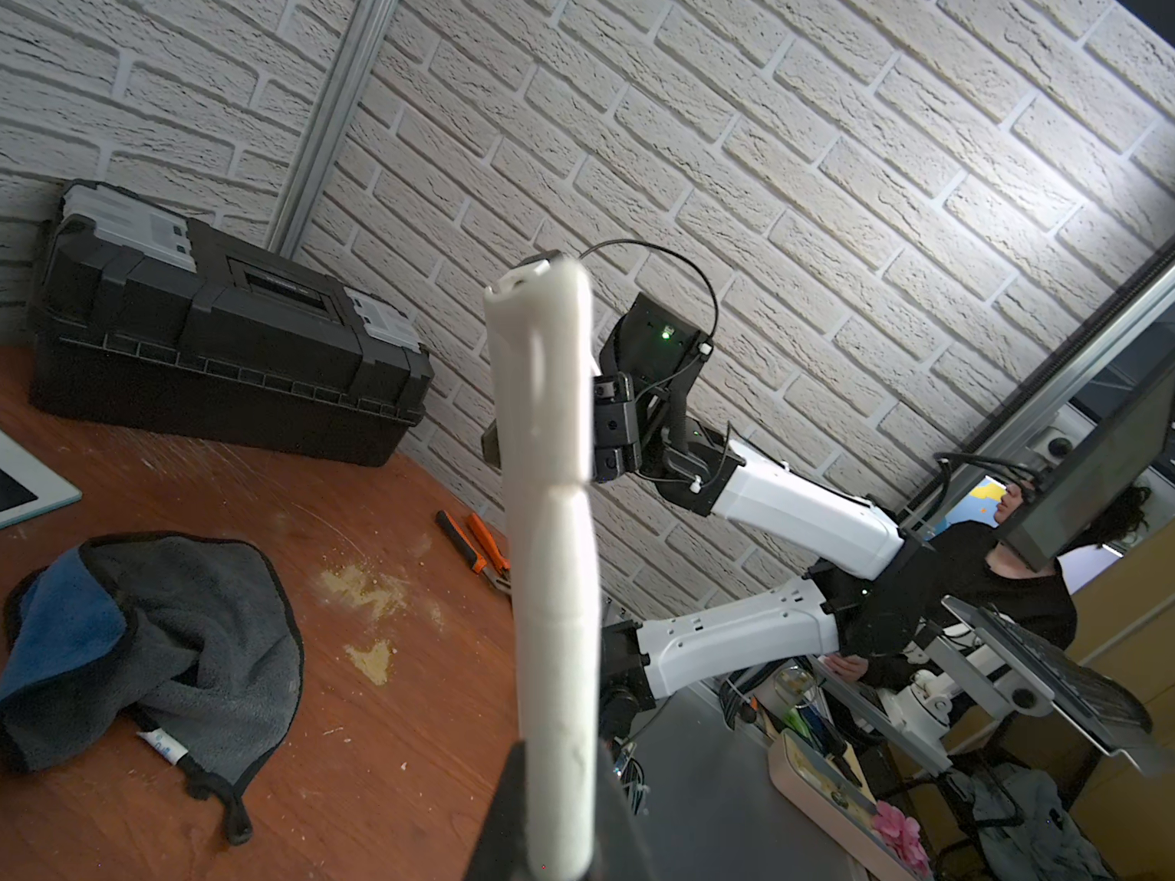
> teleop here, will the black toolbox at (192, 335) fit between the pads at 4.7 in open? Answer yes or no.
No
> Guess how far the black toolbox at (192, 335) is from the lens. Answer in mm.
522 mm
